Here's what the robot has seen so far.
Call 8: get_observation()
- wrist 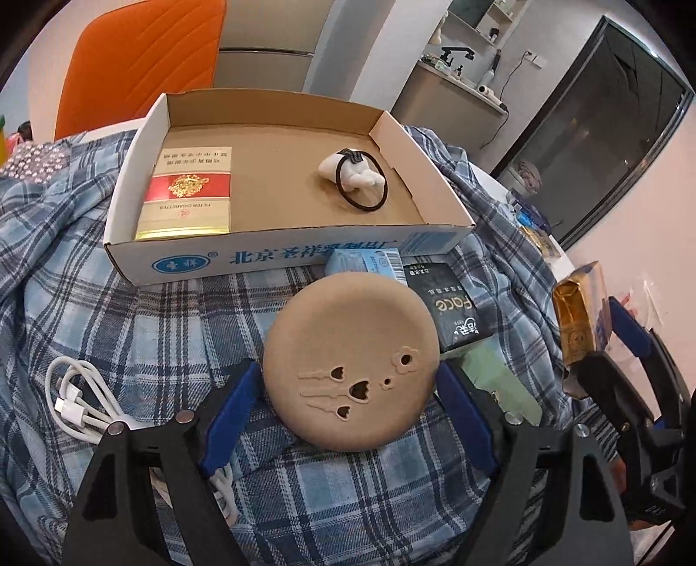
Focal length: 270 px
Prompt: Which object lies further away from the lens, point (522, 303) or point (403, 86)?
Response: point (403, 86)

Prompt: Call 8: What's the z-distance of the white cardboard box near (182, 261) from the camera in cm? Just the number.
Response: 11.3

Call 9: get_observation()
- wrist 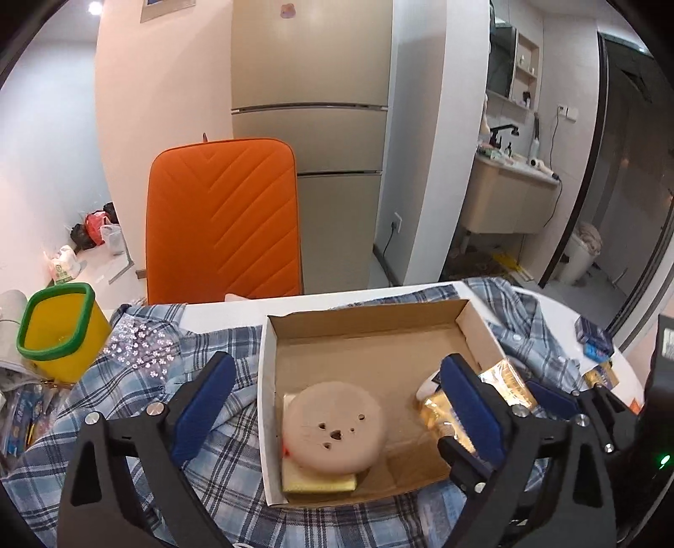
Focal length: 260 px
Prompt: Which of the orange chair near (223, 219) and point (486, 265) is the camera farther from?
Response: point (486, 265)

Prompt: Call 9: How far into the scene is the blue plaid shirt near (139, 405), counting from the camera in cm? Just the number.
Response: 17.4

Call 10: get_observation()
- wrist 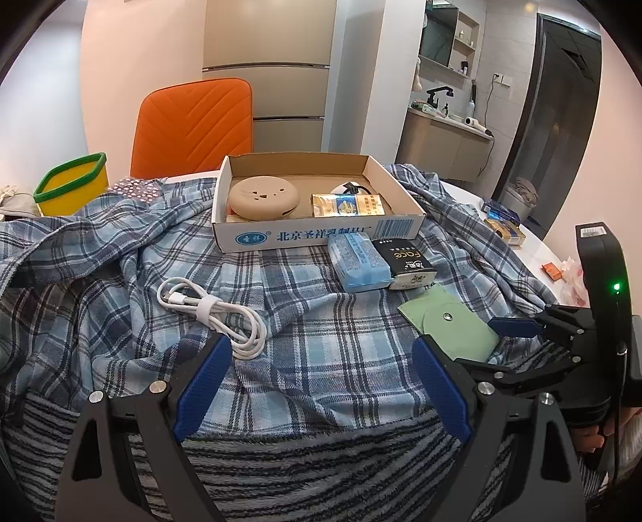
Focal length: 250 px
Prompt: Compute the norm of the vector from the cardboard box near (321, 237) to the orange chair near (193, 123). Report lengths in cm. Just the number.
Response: 51.4

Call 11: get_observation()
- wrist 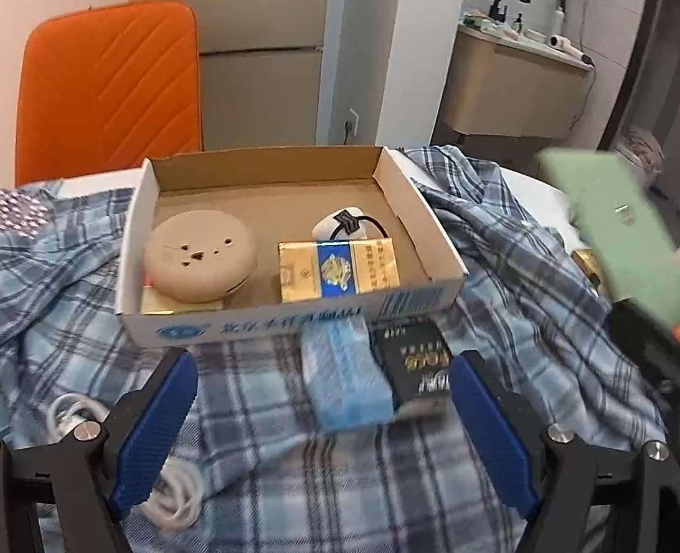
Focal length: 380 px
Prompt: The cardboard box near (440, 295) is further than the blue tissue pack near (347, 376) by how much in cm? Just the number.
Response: 6.5

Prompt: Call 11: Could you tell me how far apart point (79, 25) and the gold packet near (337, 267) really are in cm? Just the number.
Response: 57.5

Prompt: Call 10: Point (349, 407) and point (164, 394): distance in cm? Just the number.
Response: 11.9

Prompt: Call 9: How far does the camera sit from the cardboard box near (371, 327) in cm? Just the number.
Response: 28.6

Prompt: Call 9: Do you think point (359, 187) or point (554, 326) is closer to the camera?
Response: point (554, 326)

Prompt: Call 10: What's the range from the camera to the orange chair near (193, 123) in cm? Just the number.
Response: 48.5

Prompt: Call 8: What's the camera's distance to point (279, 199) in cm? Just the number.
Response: 18.3

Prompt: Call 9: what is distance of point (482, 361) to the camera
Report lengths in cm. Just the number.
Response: 25.4

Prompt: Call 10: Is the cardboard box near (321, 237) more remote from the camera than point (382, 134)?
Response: No.

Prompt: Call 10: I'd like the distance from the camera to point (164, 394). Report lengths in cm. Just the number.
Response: 6.2

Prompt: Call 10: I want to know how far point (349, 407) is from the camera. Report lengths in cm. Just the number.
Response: 14.3

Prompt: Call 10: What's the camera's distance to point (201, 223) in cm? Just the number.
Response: 28.1

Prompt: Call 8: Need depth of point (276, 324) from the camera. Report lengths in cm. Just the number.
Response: 10.6

